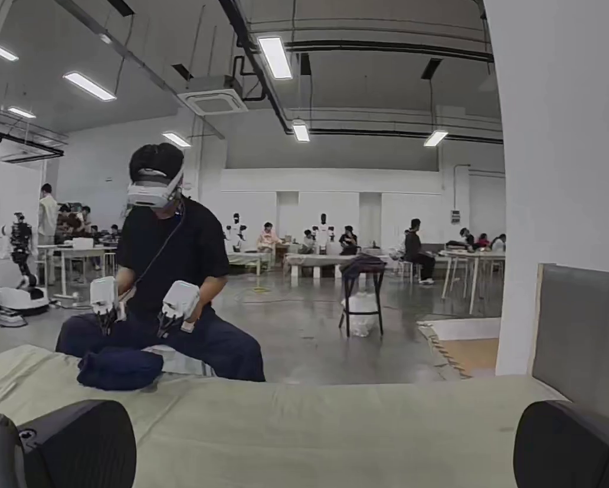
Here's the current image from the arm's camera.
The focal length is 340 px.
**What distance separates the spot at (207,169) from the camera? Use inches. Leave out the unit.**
343.5

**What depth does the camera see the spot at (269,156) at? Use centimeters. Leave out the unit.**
872.4

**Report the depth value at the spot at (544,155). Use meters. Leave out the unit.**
1.047

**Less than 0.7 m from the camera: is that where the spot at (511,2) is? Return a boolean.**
false

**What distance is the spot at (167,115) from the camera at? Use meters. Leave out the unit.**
9.448

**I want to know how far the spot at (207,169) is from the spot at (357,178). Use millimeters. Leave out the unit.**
4006

